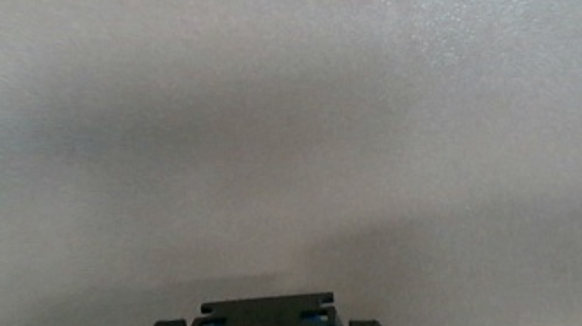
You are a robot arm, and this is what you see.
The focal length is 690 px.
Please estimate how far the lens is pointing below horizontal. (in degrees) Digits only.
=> 79
